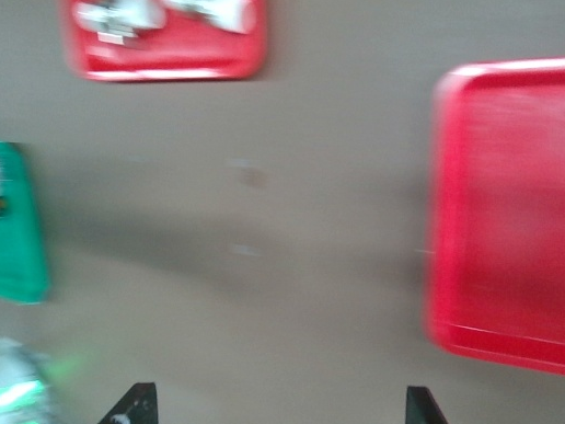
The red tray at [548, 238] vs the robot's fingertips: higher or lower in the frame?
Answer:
higher
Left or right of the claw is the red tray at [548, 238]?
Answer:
right
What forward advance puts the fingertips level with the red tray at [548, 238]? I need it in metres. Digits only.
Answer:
0.307
